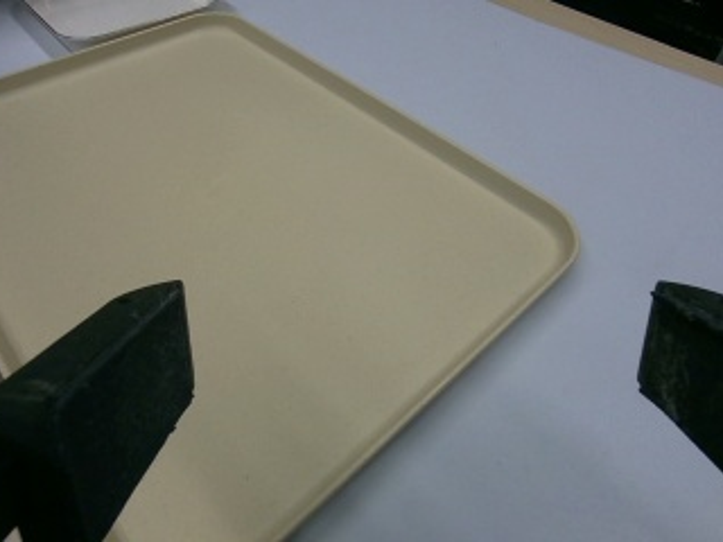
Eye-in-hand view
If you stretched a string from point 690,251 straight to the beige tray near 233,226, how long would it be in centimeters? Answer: 26.2 cm
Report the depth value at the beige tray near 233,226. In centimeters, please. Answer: 28.4 cm
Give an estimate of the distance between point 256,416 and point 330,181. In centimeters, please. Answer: 15.6 cm
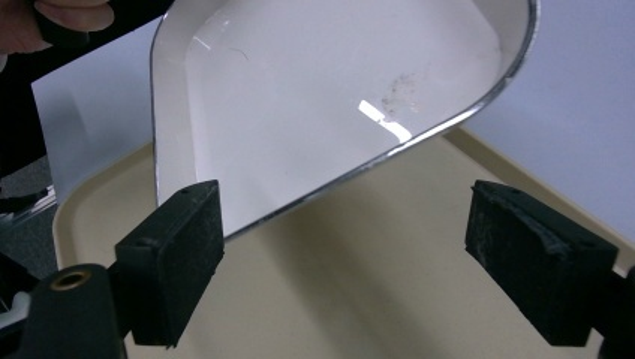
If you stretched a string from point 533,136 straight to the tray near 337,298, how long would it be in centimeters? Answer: 16.5 cm
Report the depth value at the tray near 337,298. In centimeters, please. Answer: 18.0 cm
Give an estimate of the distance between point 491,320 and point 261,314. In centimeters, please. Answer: 12.0 cm
